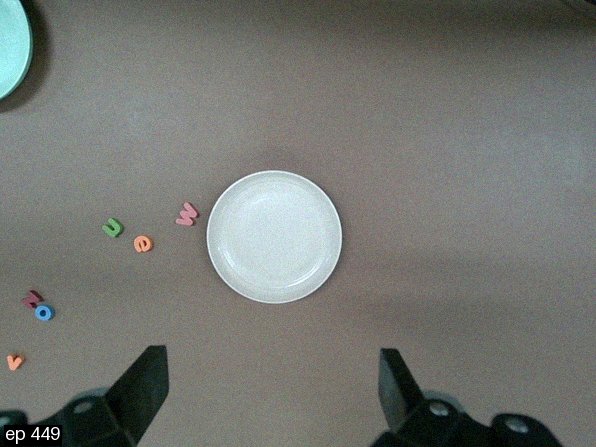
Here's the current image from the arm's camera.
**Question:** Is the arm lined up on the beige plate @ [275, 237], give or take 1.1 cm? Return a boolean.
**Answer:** False

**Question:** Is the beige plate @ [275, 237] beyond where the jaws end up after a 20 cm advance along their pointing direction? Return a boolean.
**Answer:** True

